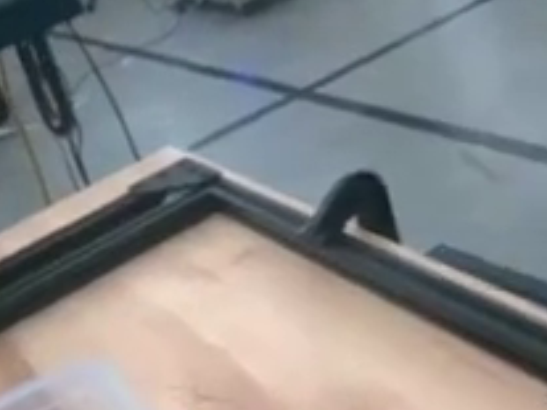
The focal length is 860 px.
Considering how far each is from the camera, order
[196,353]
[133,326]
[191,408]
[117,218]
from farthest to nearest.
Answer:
[117,218] → [133,326] → [196,353] → [191,408]

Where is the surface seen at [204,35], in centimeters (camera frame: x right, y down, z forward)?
(-34.9, -84.6, 447.4)

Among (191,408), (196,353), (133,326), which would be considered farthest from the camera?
(133,326)

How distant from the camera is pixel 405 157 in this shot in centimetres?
265.9

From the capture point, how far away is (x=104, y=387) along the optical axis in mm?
440

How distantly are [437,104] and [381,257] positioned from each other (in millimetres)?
2479

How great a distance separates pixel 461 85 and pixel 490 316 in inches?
104.68

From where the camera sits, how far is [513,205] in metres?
2.243

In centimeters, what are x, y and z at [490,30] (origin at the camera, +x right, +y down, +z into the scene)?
(84.3, -67.1, 343.0)

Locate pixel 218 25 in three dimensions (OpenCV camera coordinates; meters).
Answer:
(-0.287, -0.916, 4.564)

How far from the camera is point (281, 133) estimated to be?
3.074 m

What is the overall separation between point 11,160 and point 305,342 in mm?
3205

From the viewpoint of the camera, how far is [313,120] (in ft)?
10.237

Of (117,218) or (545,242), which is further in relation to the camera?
(545,242)

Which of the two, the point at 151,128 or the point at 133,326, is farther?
the point at 151,128

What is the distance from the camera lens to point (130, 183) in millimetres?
762

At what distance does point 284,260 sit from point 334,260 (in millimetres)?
47

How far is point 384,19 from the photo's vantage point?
386.9 centimetres

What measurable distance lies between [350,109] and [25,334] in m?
2.579

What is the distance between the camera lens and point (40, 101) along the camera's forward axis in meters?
1.496

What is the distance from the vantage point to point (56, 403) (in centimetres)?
45.5

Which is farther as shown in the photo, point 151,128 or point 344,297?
point 151,128

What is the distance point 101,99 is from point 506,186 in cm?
216.6
